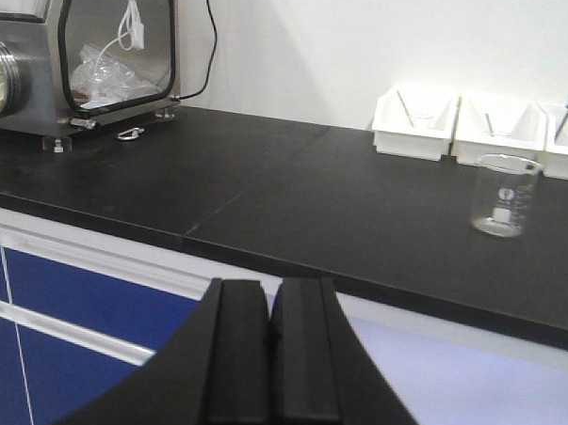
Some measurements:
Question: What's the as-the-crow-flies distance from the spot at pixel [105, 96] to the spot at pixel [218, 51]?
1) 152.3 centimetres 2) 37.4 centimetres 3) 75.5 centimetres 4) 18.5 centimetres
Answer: 2

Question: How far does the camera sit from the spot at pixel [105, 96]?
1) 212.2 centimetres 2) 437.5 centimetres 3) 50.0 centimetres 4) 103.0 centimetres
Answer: 4

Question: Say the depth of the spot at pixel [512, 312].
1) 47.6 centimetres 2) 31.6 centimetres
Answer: 1

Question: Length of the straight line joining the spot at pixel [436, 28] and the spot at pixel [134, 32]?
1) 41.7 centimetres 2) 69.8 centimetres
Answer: 2

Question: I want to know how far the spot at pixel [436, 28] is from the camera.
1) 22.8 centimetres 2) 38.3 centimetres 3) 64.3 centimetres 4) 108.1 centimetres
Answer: 4

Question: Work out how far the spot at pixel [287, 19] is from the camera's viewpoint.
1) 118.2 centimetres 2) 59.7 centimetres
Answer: 1

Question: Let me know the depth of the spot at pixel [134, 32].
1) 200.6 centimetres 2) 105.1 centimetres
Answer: 2

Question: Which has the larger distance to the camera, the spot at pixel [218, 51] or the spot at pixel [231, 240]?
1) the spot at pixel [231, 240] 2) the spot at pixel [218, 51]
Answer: 2

